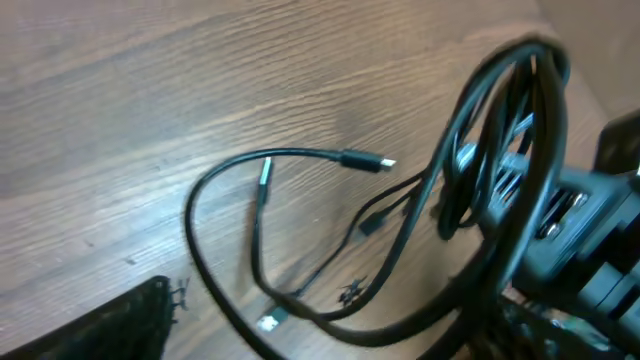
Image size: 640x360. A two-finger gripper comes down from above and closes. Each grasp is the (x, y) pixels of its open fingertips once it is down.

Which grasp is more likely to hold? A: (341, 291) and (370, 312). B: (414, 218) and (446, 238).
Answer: A

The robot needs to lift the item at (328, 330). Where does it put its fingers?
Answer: [[345, 285], [378, 306]]

